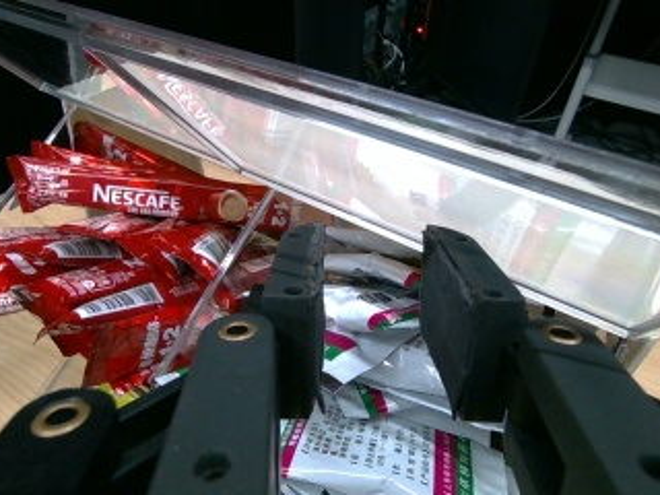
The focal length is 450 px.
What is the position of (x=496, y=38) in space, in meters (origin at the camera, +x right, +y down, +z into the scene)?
(0.557, -0.702, 1.486)

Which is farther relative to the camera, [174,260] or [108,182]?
[108,182]

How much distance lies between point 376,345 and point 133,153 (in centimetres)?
15.8

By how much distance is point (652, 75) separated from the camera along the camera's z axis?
1441mm

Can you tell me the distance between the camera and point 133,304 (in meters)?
0.166

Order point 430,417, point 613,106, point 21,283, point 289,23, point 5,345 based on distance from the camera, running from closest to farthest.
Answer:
point 430,417, point 21,283, point 5,345, point 289,23, point 613,106

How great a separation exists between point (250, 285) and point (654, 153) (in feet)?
6.690

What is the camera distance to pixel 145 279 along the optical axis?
183 millimetres

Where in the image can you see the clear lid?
[438,145]

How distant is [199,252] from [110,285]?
3.9 cm

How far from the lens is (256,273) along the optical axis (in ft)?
0.669

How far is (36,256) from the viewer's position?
0.603 feet

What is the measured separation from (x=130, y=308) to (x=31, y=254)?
5.7 centimetres

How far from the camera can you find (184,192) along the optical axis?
0.215m

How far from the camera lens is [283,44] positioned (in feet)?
4.499

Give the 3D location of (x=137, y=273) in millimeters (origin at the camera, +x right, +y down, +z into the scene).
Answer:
(-79, 11, 185)

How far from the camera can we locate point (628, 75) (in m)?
1.470

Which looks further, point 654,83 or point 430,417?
point 654,83
